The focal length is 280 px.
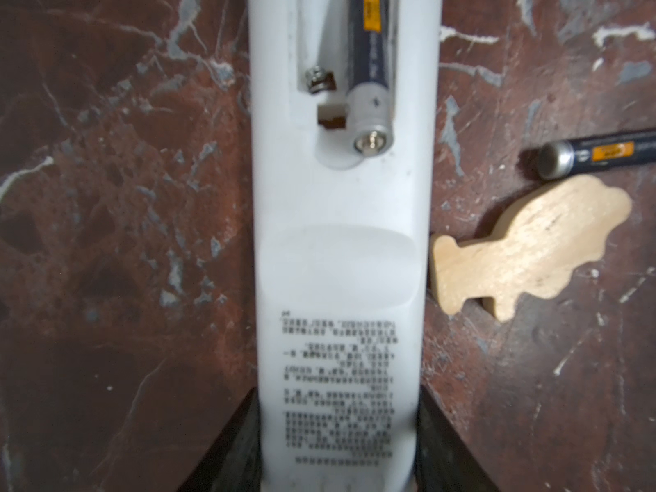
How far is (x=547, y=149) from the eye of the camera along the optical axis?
0.076 meters

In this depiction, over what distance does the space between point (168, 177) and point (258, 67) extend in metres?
0.048

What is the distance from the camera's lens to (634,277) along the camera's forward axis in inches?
3.27

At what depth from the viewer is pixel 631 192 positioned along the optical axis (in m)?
0.080

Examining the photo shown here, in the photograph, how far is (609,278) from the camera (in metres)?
0.084

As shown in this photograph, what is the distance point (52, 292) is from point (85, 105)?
6.4 centimetres

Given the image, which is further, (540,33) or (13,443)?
(13,443)

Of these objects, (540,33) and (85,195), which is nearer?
(540,33)

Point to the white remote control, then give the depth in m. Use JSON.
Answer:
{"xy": [339, 256], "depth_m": 0.073}

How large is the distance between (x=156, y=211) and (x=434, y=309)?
9.9cm

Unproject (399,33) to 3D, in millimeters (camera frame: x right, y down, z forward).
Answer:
(18, -48, 66)

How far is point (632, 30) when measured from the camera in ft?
0.244

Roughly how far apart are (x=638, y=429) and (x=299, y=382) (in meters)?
0.116

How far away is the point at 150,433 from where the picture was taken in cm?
10.9

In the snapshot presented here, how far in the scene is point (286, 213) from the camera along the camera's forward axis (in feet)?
0.239

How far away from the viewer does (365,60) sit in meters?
0.067

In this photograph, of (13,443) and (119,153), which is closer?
(119,153)

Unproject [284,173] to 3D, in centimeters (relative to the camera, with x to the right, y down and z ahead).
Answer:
(-1.1, -1.8, 7.2)
